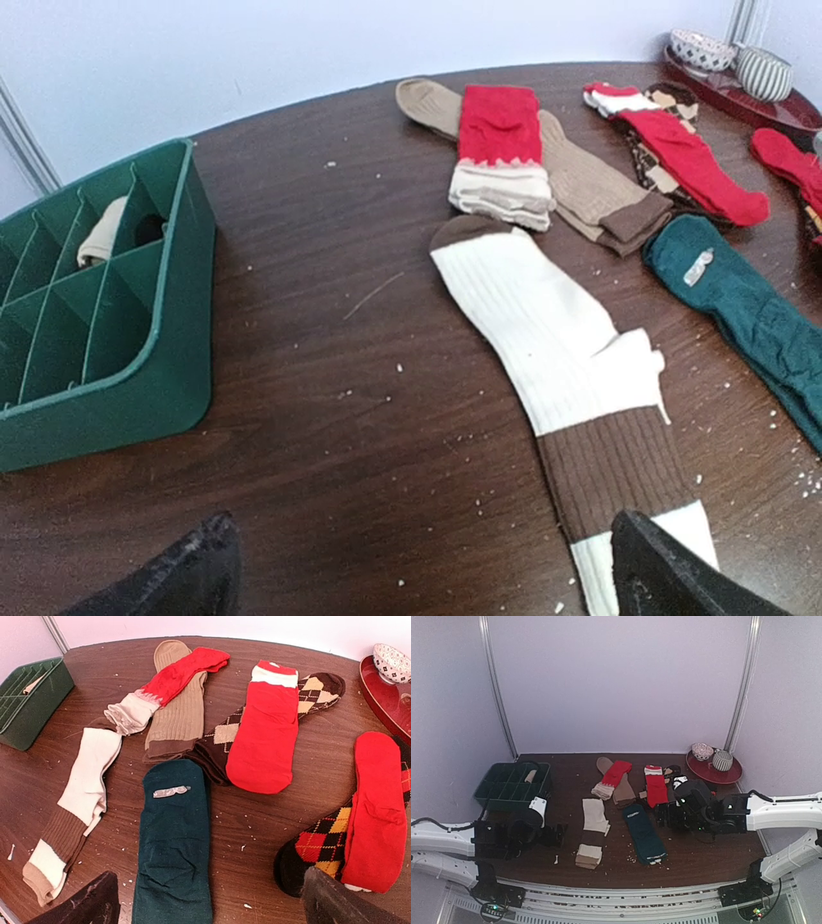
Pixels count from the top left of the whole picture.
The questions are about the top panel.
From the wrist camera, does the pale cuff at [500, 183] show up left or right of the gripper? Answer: right
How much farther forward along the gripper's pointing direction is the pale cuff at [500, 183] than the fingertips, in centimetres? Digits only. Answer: 29.0
